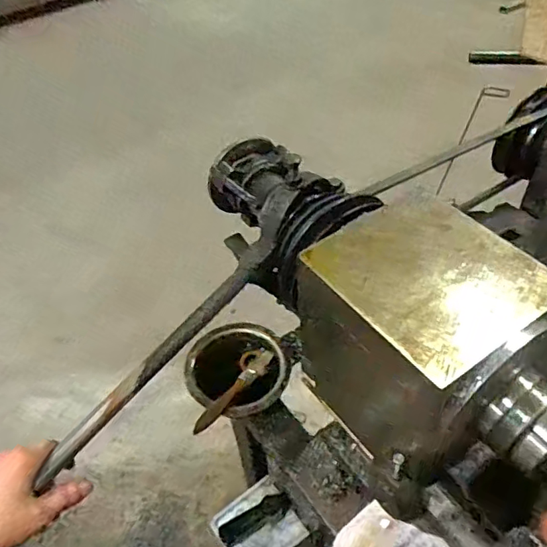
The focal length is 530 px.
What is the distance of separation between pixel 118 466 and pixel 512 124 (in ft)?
4.109

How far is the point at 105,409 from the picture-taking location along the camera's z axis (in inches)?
19.24

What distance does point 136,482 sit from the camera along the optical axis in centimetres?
144.3

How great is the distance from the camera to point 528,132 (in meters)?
0.715

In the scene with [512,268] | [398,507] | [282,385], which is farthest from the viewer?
[282,385]

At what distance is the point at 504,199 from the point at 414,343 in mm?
632

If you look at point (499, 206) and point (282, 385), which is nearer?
point (282, 385)

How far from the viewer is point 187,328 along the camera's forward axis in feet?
1.763

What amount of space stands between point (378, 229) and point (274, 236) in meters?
0.125

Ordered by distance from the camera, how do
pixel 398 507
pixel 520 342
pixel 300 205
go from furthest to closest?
pixel 300 205 → pixel 398 507 → pixel 520 342

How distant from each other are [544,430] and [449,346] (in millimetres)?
94

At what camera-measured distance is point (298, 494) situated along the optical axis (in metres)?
0.651

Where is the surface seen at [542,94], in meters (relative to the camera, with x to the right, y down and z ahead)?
(0.370, -0.247, 0.727)

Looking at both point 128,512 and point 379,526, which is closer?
point 379,526

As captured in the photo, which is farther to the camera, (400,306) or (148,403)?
(148,403)

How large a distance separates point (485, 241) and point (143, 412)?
1.190 metres

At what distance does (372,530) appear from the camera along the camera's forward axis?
582 mm

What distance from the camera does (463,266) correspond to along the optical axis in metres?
0.459

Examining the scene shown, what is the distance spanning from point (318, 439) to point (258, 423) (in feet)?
0.270

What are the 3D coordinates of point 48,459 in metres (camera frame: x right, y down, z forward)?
(-0.192, 0.158, 0.457)

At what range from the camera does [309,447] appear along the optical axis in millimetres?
679

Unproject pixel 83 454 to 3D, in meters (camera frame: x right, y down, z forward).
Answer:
(-0.492, 0.467, 1.384)

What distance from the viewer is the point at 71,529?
138.2cm
